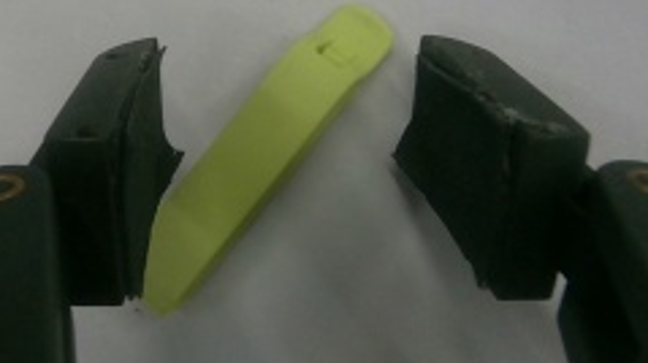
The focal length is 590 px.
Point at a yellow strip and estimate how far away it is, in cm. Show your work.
Position in the image: (264, 142)
Opposite edges: (225, 130), (284, 178)
Apparent size = sqrt((284 - 225)^2 + (178 - 130)^2) = 76 px
Physical size: about 1.4 cm
Distance = focal length * physical size / apparent size = 590 * 1.4 / 76 = 10.9 cm
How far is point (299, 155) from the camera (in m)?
0.107
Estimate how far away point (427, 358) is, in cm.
9.9
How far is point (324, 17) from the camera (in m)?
0.116
